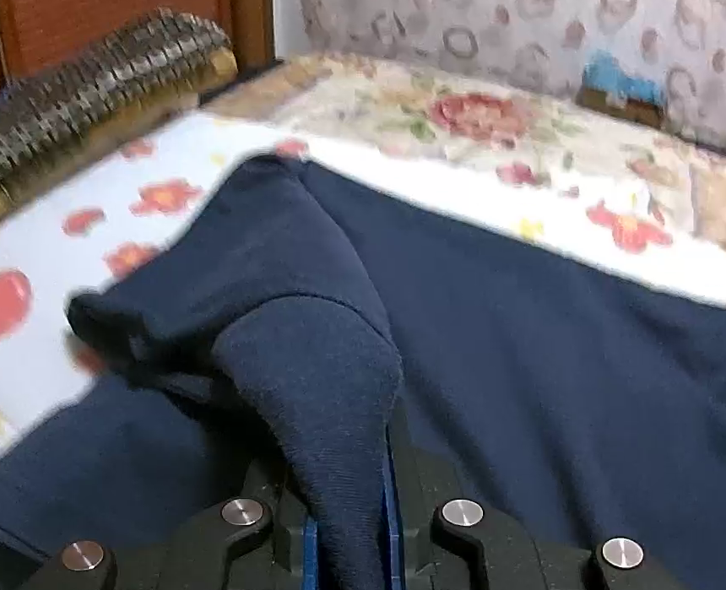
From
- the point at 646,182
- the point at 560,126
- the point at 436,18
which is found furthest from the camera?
the point at 436,18

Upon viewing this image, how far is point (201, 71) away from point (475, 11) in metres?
1.702

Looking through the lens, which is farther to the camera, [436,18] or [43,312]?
[436,18]

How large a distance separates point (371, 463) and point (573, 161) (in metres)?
1.062

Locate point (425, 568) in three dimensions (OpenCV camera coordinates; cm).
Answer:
(1.0, 4.4, 7.8)

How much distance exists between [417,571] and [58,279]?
284 mm

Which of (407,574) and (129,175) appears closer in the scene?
(407,574)

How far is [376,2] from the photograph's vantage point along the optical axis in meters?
1.961

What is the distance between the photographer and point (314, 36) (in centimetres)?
218.3

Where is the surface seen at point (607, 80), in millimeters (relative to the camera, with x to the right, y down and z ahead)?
(866, -750, 1623)

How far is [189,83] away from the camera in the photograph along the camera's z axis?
1.545ft

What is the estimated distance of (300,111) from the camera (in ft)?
3.687

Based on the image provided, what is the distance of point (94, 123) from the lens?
1.287 ft

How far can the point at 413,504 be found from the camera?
92 mm

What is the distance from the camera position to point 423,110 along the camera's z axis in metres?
1.188

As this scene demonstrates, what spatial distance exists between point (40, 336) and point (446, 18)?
203.5 cm

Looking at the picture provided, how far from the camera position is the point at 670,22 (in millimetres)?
1479

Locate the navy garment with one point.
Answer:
[522,346]
